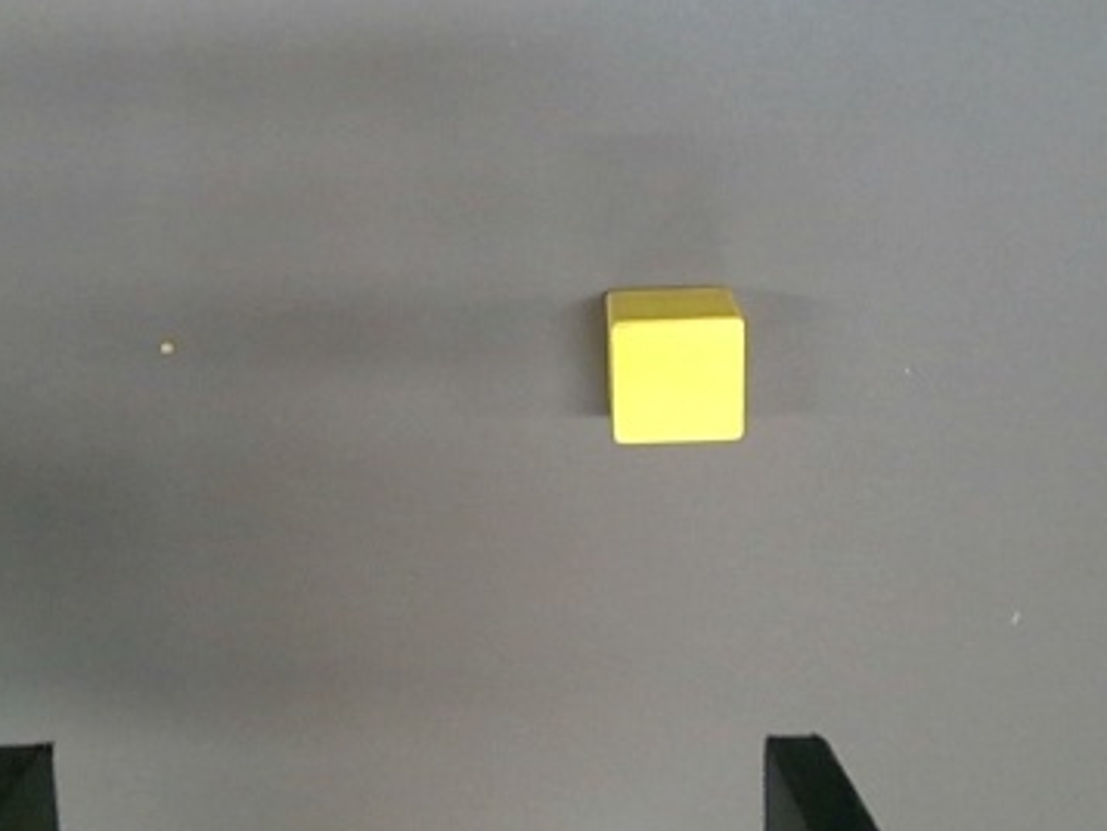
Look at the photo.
Operator: Edge to edge, how wide is the yellow block?
Robot: 53 millimeters.
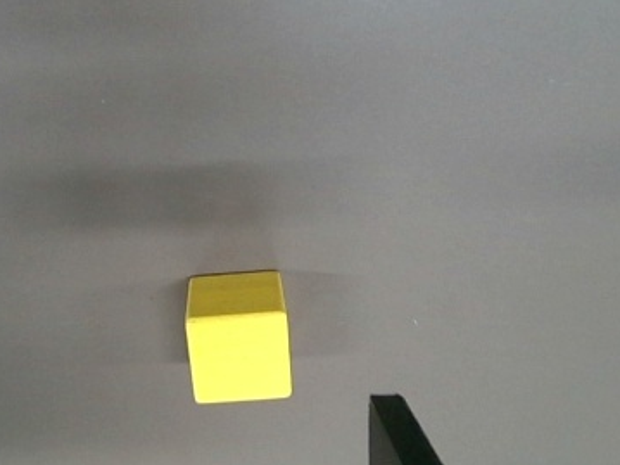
Operator: Edge to edge, how wide is the block?
Robot: 50 millimeters.
